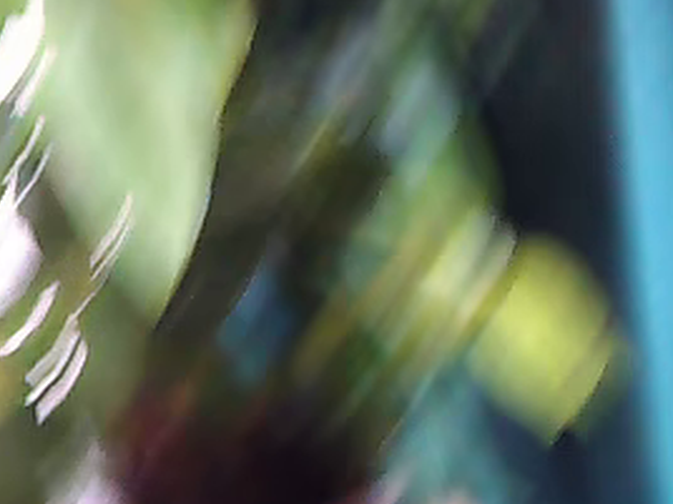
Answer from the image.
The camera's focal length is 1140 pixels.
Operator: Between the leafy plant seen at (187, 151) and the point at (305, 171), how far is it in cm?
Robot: ~19.1 centimetres
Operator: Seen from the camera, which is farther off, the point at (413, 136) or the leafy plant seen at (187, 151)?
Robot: The point at (413, 136)
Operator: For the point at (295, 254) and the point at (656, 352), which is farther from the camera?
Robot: The point at (656, 352)
